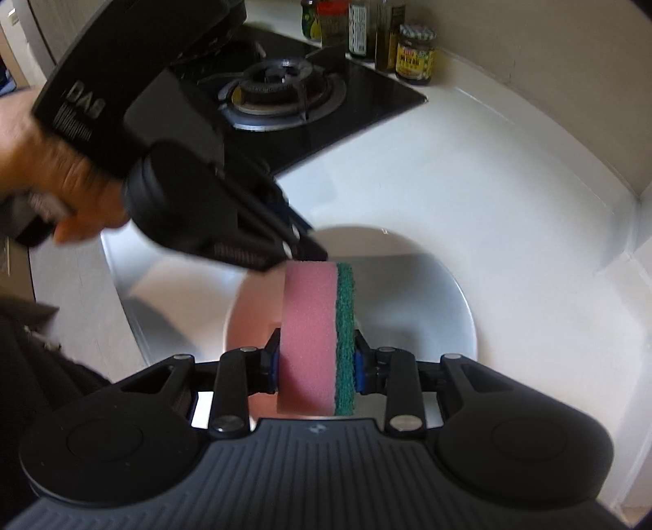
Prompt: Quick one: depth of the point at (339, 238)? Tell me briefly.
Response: About 22.1 centimeters from the camera.

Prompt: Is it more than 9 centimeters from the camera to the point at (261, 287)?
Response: yes

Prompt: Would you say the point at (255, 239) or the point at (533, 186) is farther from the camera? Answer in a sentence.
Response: It's the point at (533, 186).

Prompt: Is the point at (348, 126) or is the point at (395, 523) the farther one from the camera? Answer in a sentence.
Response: The point at (348, 126) is farther.

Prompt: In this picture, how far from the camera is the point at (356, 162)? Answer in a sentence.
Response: The point at (356, 162) sits about 34.8 centimeters away.

